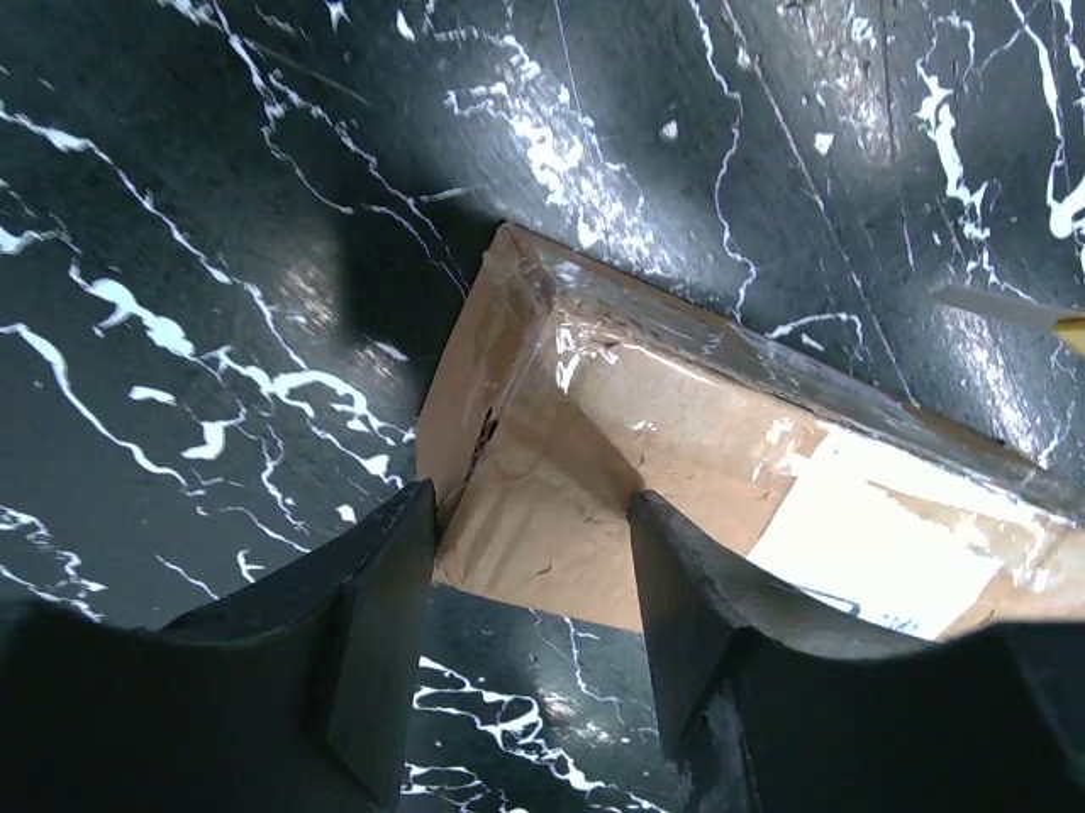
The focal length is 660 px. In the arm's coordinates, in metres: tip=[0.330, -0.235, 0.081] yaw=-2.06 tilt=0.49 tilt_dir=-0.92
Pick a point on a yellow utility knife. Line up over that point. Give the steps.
Yellow utility knife: pixel (1011, 309)
Going straight down, the gripper lands at: (536, 498)
Gap right in the picture: about 0.190 m
Gap up in the picture: about 0.018 m
Picture right, in the arm's axes = (cos(yaw), sin(yaw)) = (cos(-2.06), sin(-2.06)) = (-0.470, -0.883)
Picture up, in the arm's axes = (-sin(yaw), cos(yaw)) = (0.883, -0.470)
Move = gap right * picture right + gap up * picture up = 0.190 * (-0.470, -0.883) + 0.018 * (0.883, -0.470) = (-0.073, -0.176) m
Goal = tip + move = (0.330, -0.235) + (-0.073, -0.176) = (0.257, -0.411) m
Distance to move = sqrt((-0.073)^2 + (-0.176)^2) = 0.191 m
Lined up to begin with (within 0.02 m)? 0.191 >= 0.02, so no
